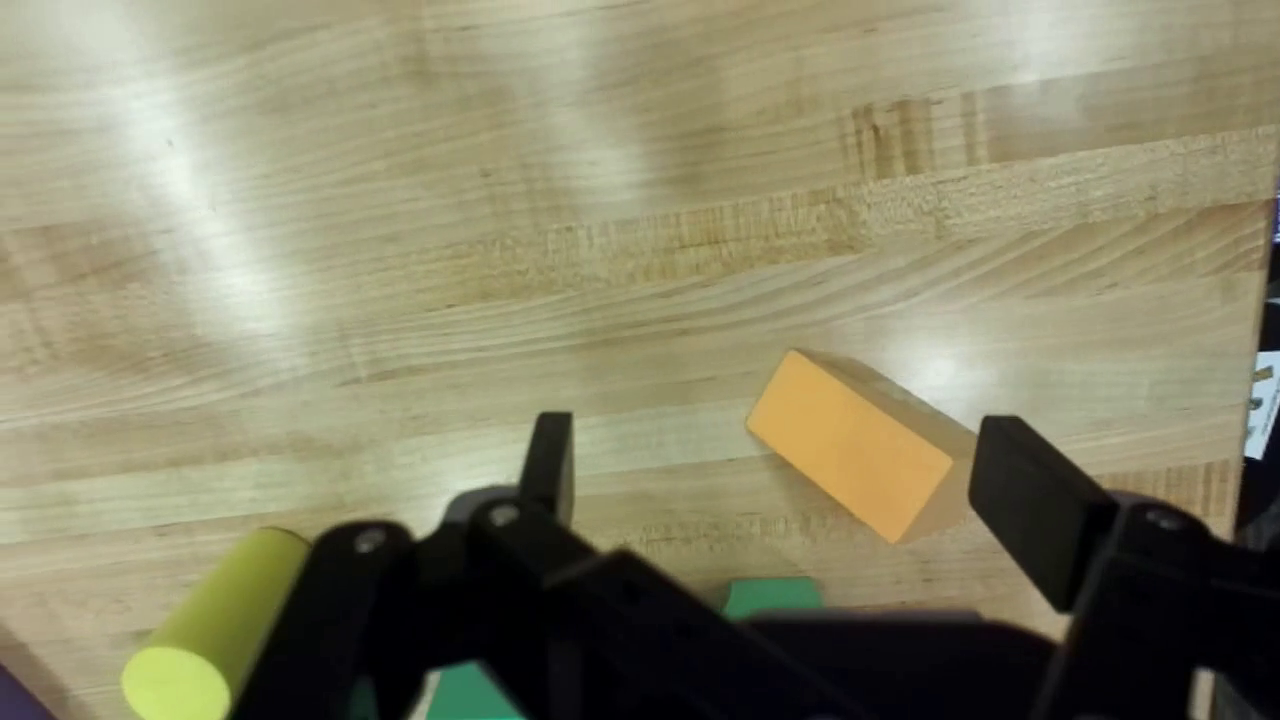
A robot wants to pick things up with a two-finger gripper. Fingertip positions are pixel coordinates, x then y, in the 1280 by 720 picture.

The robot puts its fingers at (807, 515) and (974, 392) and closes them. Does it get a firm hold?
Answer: Yes

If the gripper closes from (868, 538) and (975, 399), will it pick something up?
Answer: Yes

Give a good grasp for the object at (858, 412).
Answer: [[851, 523], [933, 391]]

